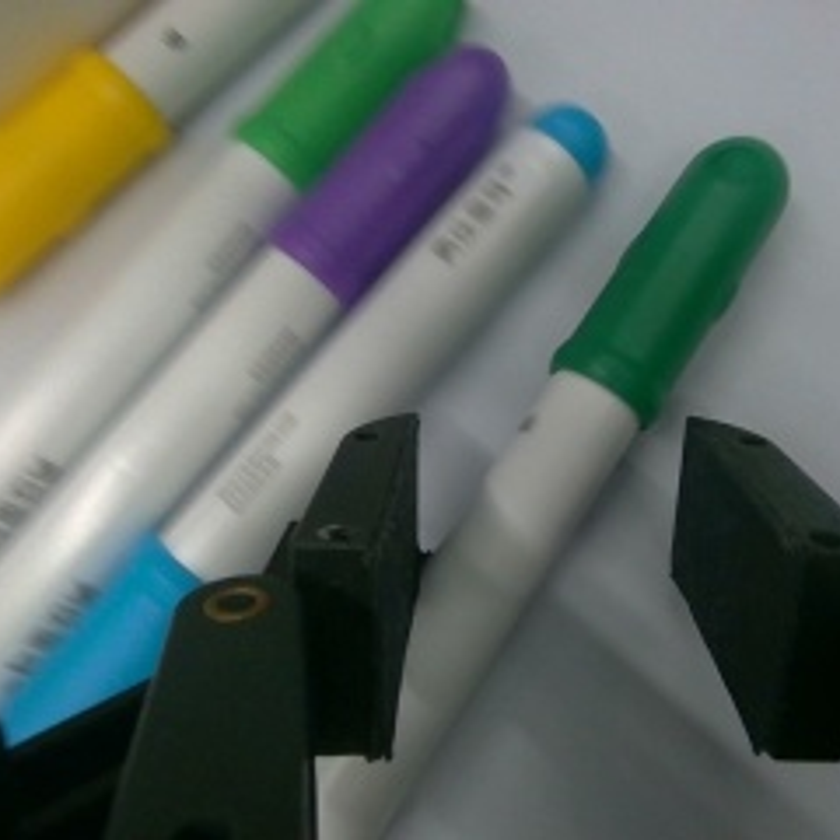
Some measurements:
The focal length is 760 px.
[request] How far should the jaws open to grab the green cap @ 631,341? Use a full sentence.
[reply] Edge to edge, the green cap @ 631,341 spans 17 millimetres.
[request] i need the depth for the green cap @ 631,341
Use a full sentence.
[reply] The range from the camera to the green cap @ 631,341 is 107 millimetres.
